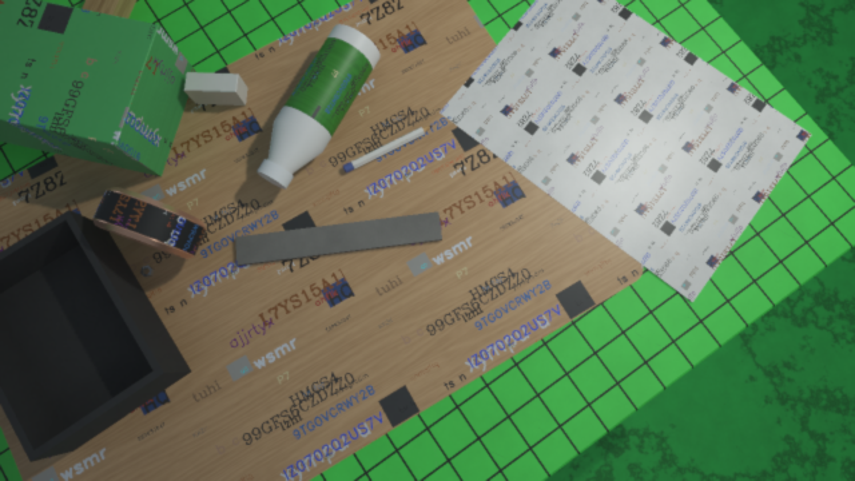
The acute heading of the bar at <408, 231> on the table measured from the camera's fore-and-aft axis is 83°.
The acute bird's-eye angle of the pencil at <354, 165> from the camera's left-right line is 28°.
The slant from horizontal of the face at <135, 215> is 10°.
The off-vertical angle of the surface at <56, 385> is 90°.
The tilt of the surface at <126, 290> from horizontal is 90°.
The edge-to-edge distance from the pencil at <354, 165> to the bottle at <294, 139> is 2.3 cm.
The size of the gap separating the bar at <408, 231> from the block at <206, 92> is 13.2 cm.
